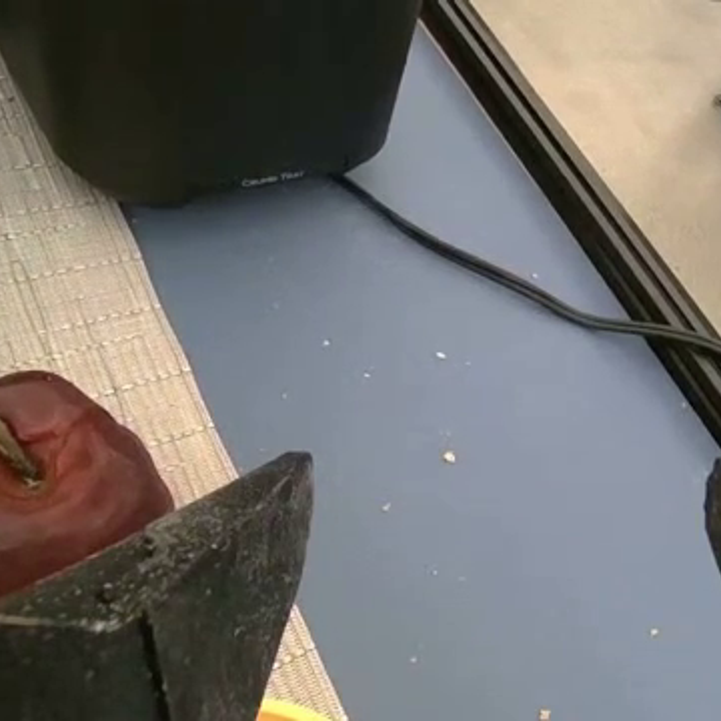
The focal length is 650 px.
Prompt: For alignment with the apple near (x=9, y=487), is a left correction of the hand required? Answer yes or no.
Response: Yes.

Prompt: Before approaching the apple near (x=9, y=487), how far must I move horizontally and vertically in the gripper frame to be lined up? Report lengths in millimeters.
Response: left 109 / down 22

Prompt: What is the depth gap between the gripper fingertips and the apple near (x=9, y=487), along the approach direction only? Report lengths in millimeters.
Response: 30

